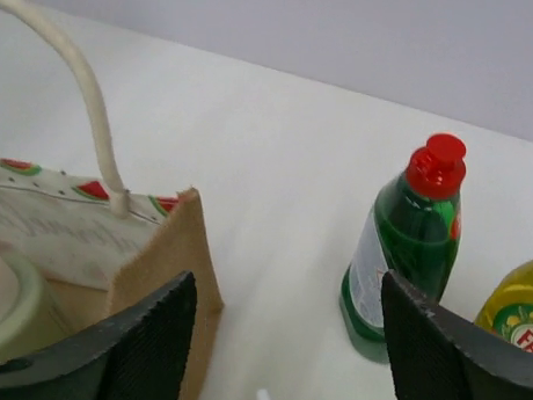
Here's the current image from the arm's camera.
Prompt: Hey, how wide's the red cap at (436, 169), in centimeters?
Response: about 3cm

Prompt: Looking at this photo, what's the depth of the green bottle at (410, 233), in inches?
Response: about 10in

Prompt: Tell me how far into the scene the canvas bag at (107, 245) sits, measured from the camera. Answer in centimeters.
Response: about 34cm

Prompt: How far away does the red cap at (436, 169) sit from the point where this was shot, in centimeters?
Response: about 23cm

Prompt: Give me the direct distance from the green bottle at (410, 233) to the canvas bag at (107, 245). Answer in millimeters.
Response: about 221mm

